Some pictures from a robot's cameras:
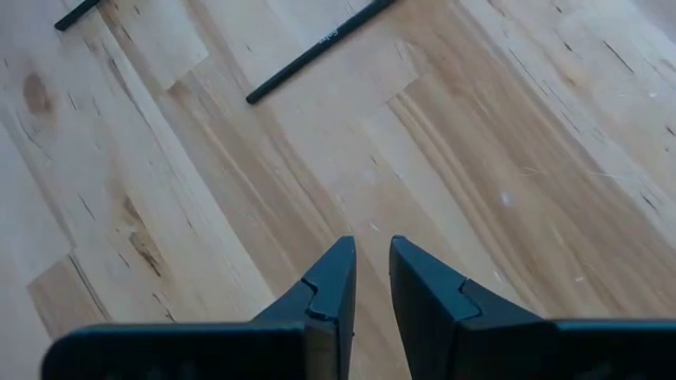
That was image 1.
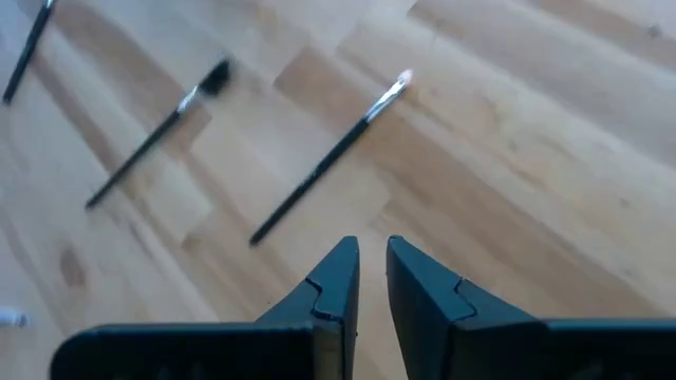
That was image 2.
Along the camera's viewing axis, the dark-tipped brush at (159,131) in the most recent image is 25 centimetres out.
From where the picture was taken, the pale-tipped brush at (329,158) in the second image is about 21 centimetres away.
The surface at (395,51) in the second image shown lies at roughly 22 centimetres from the camera.
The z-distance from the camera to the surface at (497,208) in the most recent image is 18 centimetres.
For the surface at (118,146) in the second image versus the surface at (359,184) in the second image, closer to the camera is the surface at (359,184) in the second image.
